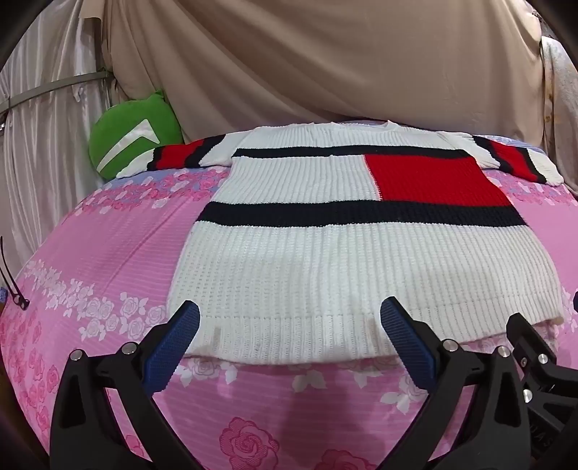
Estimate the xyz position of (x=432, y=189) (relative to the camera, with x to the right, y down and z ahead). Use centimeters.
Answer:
(18.9, -6.1, 24.4)

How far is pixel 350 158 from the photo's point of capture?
0.338 metres

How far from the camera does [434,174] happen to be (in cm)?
27.4

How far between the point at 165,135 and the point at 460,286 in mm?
806

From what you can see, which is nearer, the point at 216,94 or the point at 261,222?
the point at 261,222

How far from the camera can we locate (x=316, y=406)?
3.90 inches

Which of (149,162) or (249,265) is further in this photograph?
(149,162)

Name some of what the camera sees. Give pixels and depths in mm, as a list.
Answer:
- pink rose bedsheet (108, 253): 228 mm
- white ribbed knit sweater (325, 275): 167 mm
- green cushion (134, 145): 549 mm

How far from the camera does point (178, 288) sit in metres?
0.172

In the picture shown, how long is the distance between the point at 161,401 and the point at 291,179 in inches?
11.51

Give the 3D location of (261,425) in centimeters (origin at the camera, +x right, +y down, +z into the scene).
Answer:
(-1.5, 10.9, 9.4)

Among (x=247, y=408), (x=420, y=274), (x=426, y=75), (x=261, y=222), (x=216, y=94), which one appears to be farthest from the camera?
(x=216, y=94)

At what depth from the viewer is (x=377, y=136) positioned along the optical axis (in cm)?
39.0

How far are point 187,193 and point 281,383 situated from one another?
0.300 meters

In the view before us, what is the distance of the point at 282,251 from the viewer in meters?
0.195

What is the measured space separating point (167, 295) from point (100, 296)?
96 millimetres

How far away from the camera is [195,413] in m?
0.098

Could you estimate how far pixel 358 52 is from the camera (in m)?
0.387
